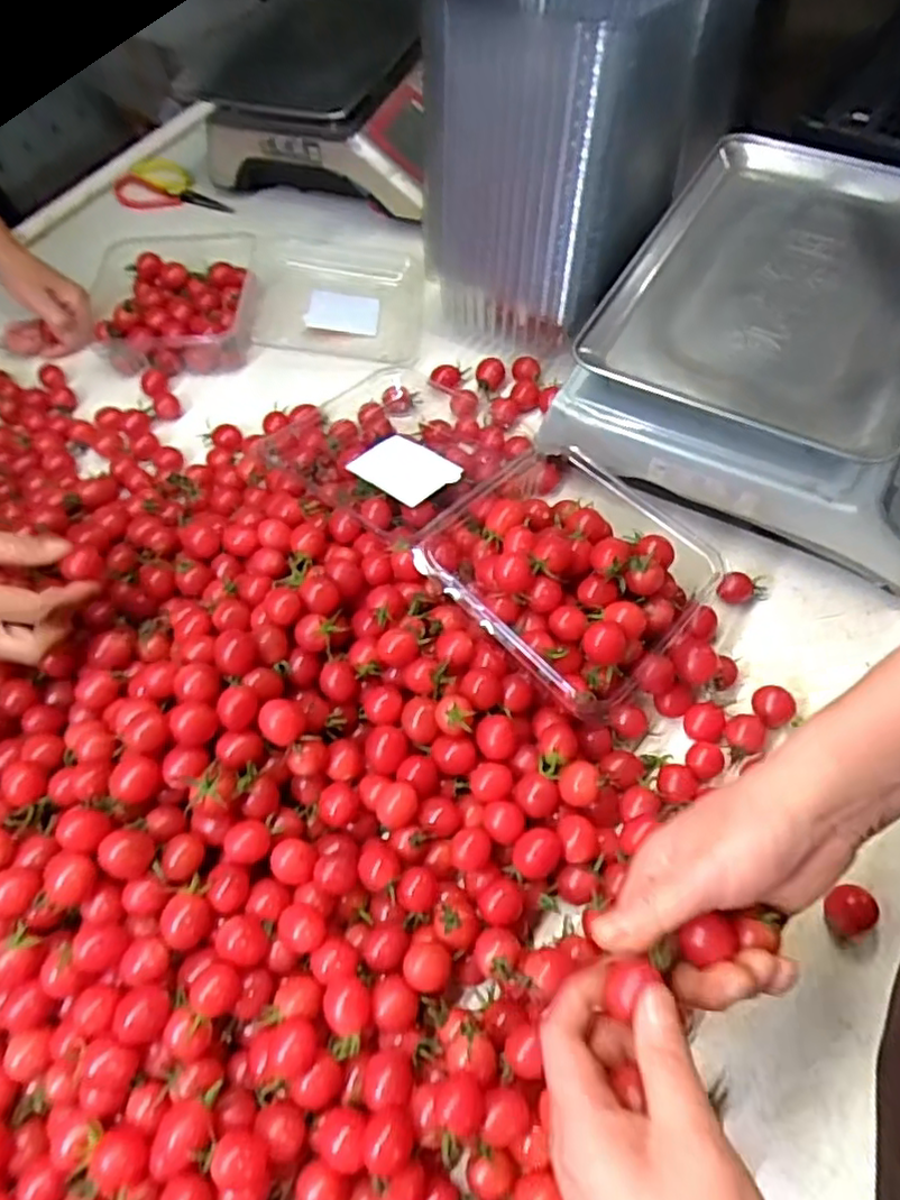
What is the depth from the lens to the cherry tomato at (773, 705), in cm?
53.2
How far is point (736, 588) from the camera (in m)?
0.568
